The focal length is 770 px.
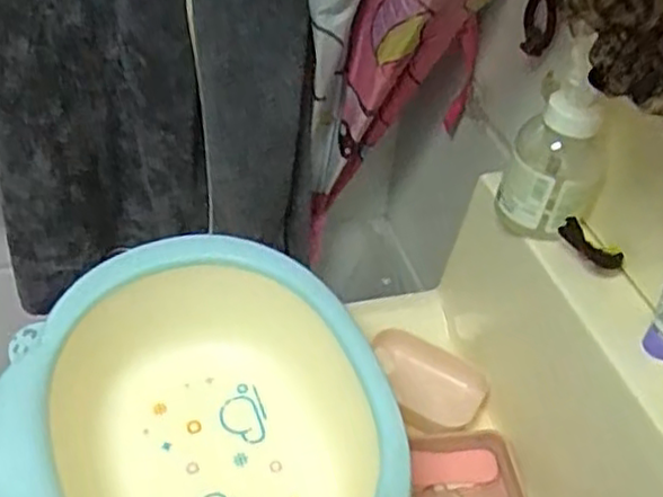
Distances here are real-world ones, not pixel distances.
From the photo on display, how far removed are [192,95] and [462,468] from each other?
19.47 inches

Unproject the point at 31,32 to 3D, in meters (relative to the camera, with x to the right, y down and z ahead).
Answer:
(-0.288, -0.207, 0.750)

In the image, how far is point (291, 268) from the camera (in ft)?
1.983

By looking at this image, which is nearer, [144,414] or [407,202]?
[144,414]

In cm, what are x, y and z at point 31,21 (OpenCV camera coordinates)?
(-28.6, -21.5, 74.5)

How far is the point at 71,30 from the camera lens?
772 mm

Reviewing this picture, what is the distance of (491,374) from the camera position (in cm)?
70.5

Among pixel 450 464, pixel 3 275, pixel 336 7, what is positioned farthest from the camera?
pixel 3 275

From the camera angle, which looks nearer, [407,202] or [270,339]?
[270,339]

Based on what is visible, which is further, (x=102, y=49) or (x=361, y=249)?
(x=361, y=249)

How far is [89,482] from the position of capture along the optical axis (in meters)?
0.606

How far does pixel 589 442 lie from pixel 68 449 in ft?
1.440

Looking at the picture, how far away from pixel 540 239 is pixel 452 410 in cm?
19.2

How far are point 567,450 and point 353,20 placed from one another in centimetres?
45.5

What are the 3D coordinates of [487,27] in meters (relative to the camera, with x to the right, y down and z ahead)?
(0.155, -0.218, 0.773)

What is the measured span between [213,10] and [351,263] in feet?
1.676

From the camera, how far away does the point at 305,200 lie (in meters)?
1.005

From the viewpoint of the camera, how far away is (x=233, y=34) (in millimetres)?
814

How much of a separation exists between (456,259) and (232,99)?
1.007 ft

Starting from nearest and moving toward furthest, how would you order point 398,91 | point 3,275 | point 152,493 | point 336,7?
point 152,493
point 336,7
point 398,91
point 3,275

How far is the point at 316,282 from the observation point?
59.3cm

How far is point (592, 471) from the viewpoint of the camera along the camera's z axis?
2.140 ft

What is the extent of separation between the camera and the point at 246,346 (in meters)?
0.679
